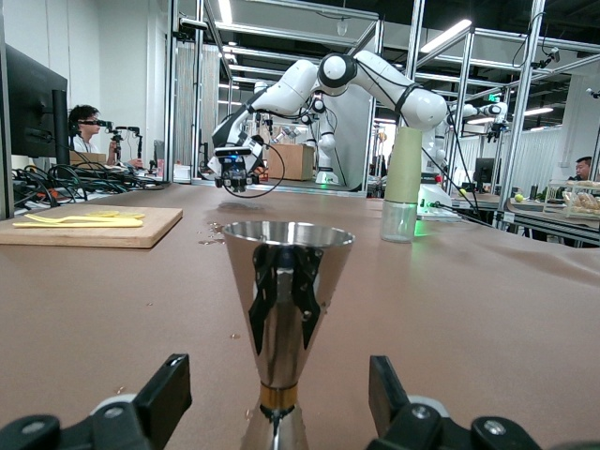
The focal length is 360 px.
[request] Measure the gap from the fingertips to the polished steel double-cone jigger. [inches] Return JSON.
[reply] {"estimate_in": 2}
